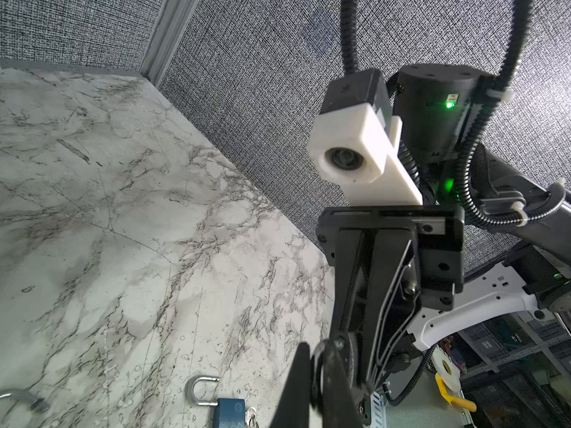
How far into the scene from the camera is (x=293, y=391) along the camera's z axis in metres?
0.07

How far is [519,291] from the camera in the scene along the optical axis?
31.9cm

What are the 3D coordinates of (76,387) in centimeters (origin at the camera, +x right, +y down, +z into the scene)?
(-19.0, 15.0, 24.3)

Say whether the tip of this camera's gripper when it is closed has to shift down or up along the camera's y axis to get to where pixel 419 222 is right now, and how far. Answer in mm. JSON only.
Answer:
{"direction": "up", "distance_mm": 48}

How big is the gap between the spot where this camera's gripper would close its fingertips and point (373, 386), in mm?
53

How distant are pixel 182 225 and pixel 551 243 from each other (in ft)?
1.72

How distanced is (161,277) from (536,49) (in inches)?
31.53

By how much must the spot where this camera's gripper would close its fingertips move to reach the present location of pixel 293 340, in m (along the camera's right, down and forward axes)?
(0.006, 0.160, 0.334)

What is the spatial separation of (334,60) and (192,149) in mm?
379

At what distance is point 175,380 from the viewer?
11.42 inches

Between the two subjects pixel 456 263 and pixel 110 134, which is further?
pixel 110 134

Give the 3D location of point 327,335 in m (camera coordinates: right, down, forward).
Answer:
(0.090, 0.237, 0.488)

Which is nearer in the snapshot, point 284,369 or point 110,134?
point 284,369

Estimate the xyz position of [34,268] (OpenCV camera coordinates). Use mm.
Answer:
(-256, 53, 281)

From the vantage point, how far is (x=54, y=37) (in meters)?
0.47

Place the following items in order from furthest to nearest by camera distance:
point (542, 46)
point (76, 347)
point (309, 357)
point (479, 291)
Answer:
point (542, 46), point (479, 291), point (76, 347), point (309, 357)

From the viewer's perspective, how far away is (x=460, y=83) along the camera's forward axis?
0.497 feet

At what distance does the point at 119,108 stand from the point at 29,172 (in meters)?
0.22

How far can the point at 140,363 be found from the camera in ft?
0.92

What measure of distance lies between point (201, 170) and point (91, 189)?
21.0 cm

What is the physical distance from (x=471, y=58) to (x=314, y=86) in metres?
0.35

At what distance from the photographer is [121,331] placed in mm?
289

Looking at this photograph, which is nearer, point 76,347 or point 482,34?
point 76,347

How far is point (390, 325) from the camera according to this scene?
143 mm

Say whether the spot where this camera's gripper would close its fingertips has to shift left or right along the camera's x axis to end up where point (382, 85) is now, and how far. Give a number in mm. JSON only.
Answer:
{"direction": "right", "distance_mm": 38}

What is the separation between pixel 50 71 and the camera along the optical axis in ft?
1.49

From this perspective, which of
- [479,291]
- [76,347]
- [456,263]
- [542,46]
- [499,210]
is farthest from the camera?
[542,46]
